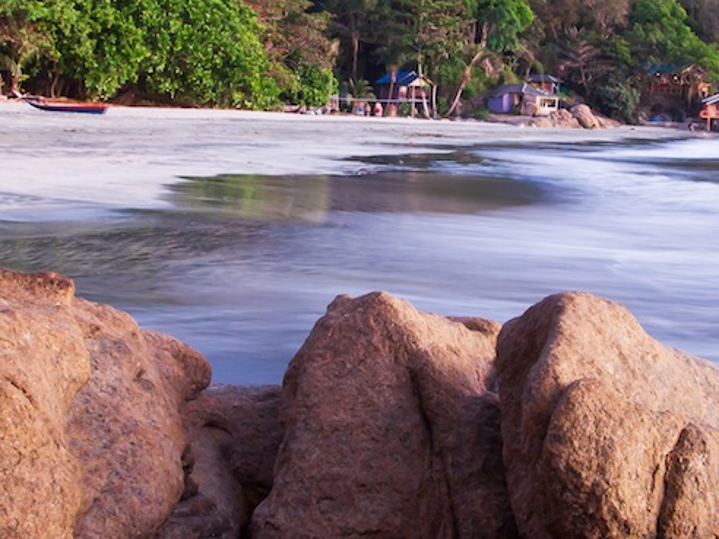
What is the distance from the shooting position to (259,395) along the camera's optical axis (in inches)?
134

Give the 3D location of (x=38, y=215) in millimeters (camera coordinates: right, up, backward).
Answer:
(-2860, 481, -9132)

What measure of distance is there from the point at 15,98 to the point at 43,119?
855cm

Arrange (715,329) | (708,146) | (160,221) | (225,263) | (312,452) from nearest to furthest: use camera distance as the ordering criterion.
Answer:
(312,452) → (715,329) → (225,263) → (160,221) → (708,146)

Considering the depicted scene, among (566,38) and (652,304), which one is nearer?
(652,304)

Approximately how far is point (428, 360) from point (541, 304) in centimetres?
38

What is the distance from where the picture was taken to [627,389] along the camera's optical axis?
271 centimetres

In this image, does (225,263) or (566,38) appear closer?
(225,263)

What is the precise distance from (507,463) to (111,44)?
107ft

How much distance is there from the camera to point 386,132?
35529mm

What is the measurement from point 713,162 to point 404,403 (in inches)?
1146

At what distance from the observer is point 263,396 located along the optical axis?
134 inches

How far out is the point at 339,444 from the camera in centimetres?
270

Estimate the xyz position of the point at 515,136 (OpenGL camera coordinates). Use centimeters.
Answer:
(628, 535, -4082)

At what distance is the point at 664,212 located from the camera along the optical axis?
46.2ft

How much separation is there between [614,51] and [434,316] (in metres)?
69.7

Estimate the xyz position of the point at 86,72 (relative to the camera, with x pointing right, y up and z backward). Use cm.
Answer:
(-882, 638, -3321)

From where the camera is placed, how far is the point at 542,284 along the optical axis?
7.34 meters

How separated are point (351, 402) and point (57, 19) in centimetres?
2969

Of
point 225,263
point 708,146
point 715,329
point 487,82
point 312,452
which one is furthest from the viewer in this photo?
point 487,82

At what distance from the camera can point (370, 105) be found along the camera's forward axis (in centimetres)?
5400

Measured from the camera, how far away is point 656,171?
23.5 meters

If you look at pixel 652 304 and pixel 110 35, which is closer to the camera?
pixel 652 304
